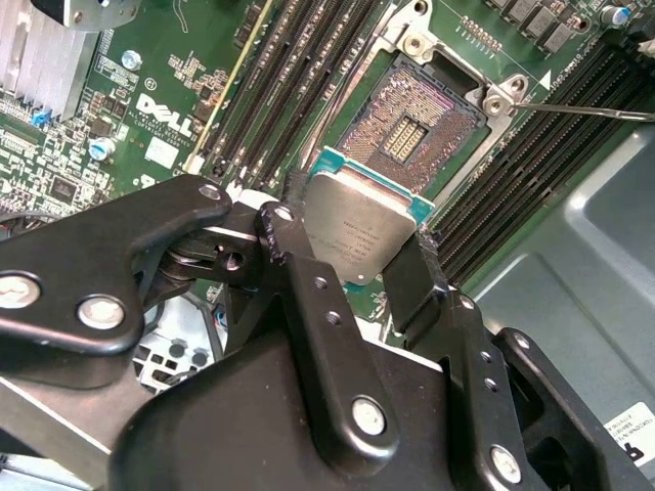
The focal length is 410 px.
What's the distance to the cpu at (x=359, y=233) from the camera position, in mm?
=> 146 mm
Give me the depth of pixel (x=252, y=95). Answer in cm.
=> 17.9 cm
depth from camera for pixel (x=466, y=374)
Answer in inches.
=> 3.4 in
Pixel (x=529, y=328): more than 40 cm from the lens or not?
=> no
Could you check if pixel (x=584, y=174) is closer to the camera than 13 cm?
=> no
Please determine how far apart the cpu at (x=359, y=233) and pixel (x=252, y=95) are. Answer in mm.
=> 83 mm
